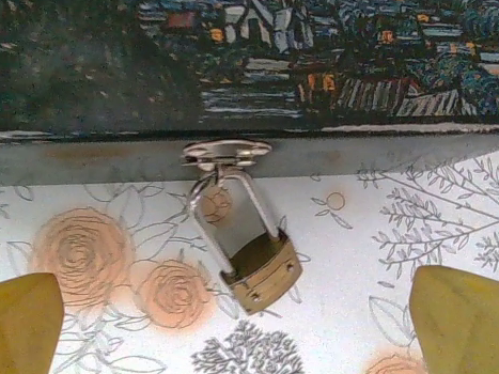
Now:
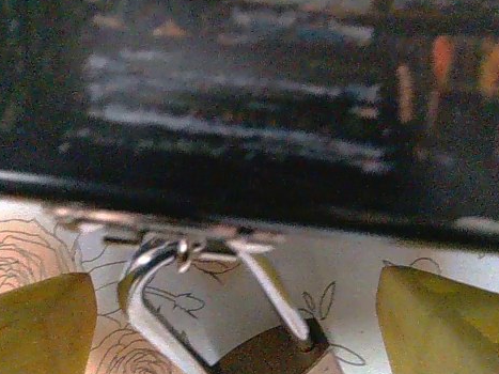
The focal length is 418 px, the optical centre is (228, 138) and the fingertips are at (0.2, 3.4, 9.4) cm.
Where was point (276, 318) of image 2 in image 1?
[259, 226]
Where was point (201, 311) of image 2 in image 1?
[208, 245]
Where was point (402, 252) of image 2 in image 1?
[321, 190]
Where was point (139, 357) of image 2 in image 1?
[174, 281]
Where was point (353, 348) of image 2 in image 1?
[302, 252]
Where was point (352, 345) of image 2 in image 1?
[301, 250]
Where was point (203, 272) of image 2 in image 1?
[207, 222]
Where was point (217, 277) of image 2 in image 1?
[214, 224]
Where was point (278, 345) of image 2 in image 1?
[261, 243]
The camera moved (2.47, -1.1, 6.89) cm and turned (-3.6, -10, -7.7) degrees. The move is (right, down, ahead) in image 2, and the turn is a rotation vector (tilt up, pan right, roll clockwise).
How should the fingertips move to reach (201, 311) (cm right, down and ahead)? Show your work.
Same point in image 1: (208, 245)
Lens distortion: small
With the camera's turn undone = (208, 245) rotated by (3.6, 10, 7.7) degrees = (268, 219)
Disparity in y = 219 - 311 = -92 px
Pixels from centre = 219 - 138 = 81 px
Depth = (focal length · move down - pixels from centre · move ahead) / disparity = (418 · (-1.1) - 81 · 6.89) / (-92) = (-459.8 - 558.09) / (-92) = -1017.89 / (-92) = 11.1 cm
Right of the camera = (x - centre x) · depth / focal length = (201 - 228) · 11.1 / 418 = -0.7 cm
Down from the camera = (y - centre y) · depth / focal length = (311 - 138) · 11.1 / 418 = 4.6 cm
From the fingertips = (right, down, depth) - fingertips = (-0.7, 4.6, 11.1) - (0.2, 3.4, 9.4) = (-0.9, 1.2, 1.7) cm
Between the fingers? no
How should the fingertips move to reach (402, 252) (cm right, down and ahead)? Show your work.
Same point in image 1: (321, 190)
Lens distortion: small
With the camera's turn undone = (321, 190) rotated by (3.6, 10, 7.7) degrees = (394, 183)
Disparity in y = 183 - 252 = -69 px
Pixels from centre = 183 - 138 = 45 px
Depth = (focal length · move down - pixels from centre · move ahead) / disparity = (418 · (-1.1) - 45 · 6.89) / (-69) = (-459.8 - 310.05) / (-69) = -769.85 / (-69) = 11.2 cm
Right of the camera = (x - centre x) · depth / focal length = (402 - 228) · 11.2 / 418 = 4.7 cm
Down from the camera = (y - centre y) · depth / focal length = (252 - 138) · 11.2 / 418 = 3.1 cm
From the fingertips = (right, down, depth) - fingertips = (4.7, 3.1, 11.2) - (0.2, 3.4, 9.4) = (4.5, -0.3, 1.8) cm
Between the fingers? no
